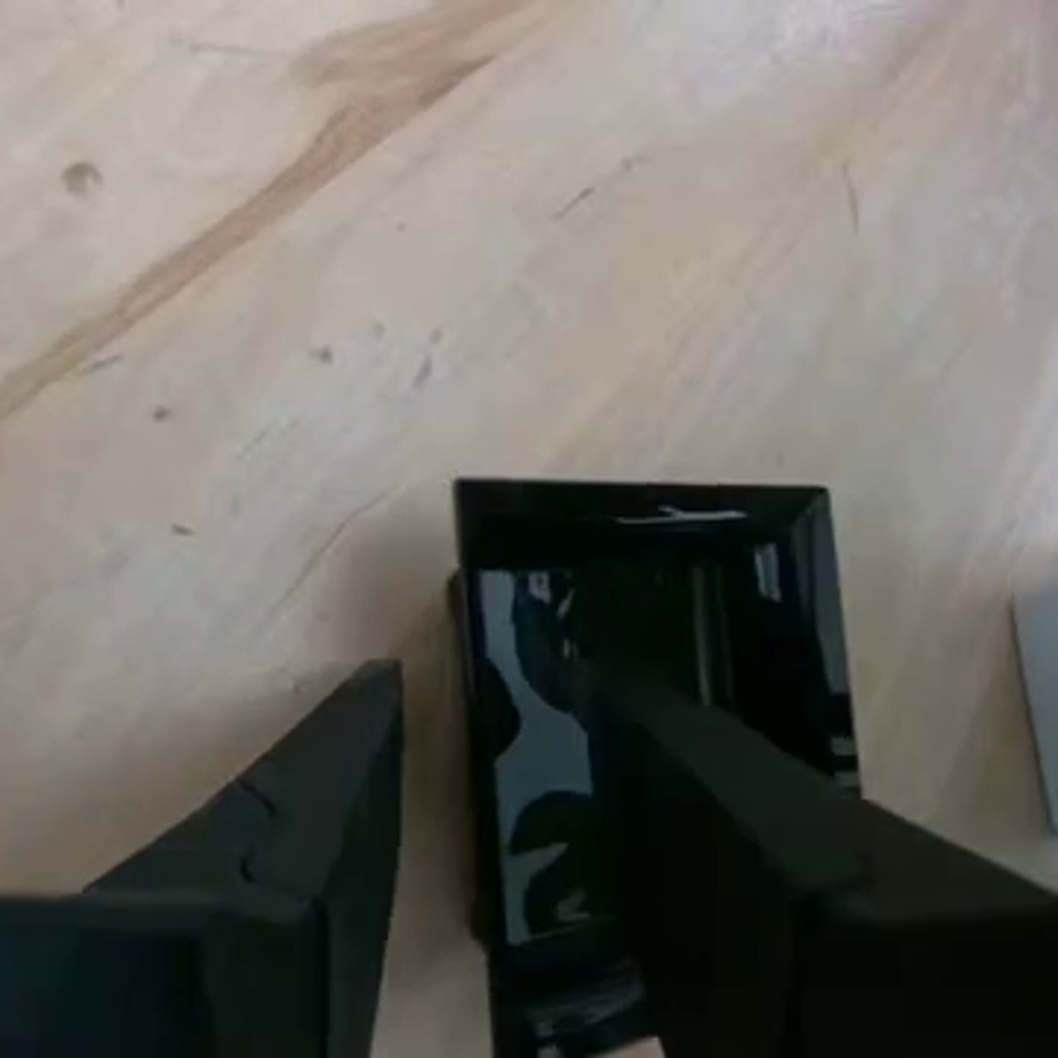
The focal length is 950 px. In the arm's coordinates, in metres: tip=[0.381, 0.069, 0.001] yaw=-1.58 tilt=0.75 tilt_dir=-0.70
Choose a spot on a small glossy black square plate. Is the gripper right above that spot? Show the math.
Small glossy black square plate: at (697, 636)
Going straight down, the gripper lands at: (484, 696)
Gap right in the picture ≈ 0.028 m
Gap up in the picture ≈ 0.007 m
Picture right, in the arm's axes = (cos(yaw), sin(yaw)) = (cos(-1.58), sin(-1.58)) = (-0.009, -1.000)
Picture up, in the arm's axes = (-sin(yaw), cos(yaw)) = (1.000, -0.009)
Move = gap right × picture right + gap up × picture up = 0.028 × (-0.009, -1.000) + 0.007 × (1.000, -0.009) = (0.007, -0.028) m
Target = tip + move = (0.381, 0.069) + (0.007, -0.028) = (0.388, 0.041) m
Distance to move = √(0.007² + (-0.028)²) = 0.029 m
Lined up (within 0.02 m)? 0.029 ≥ 0.02, so no
